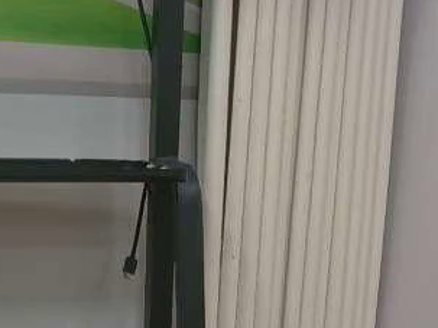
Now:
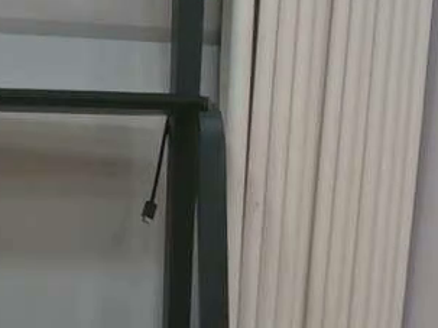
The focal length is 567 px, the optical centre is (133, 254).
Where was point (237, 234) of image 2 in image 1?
[215, 285]
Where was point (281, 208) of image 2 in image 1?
[256, 260]
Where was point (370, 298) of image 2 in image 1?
out of view
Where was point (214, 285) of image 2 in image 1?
out of view
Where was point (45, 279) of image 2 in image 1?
[30, 326]
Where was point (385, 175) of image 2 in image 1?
[354, 226]
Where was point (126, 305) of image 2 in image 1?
out of view
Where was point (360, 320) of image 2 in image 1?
out of view
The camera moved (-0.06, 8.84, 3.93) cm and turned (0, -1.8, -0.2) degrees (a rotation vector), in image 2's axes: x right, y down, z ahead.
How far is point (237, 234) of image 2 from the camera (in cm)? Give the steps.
Same point in image 1: (215, 285)
Lens distortion: small
Without the rotation = (215, 285) rotated by (0, 1.8, 0.2) degrees = (233, 285)
Disparity in y = 285 - 234 = 51 px
Pixels from centre = 285 - 254 = 31 px
Depth = (focal length × move down - pixels from centre × move ahead) / disparity = (567 × 8.84 - 31 × 3.93) / 51 = (5012.28 - 121.83) / 51 = 4890.45 / 51 = 95.9 cm
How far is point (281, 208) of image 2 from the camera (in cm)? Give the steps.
Same point in image 1: (256, 260)
Lens distortion: small
Without the rotation = (256, 260) rotated by (0, 1.8, 0.2) degrees = (275, 261)
Disparity in y = 261 - 208 = 53 px
Pixels from centre = 261 - 254 = 7 px
Depth = (focal length × move down - pixels from centre × move ahead) / disparity = (567 × 8.84 - 7 × 3.93) / 53 = (5012.28 - 27.51) / 53 = 4984.77 / 53 = 94.1 cm
